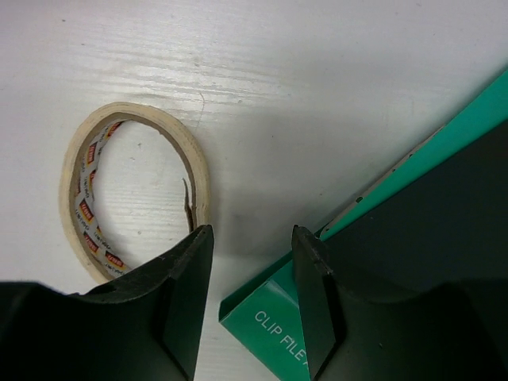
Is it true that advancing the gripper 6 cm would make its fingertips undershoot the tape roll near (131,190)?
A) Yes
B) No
B
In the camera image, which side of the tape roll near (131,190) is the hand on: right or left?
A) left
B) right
B
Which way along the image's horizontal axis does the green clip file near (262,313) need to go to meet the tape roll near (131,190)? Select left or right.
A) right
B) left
B
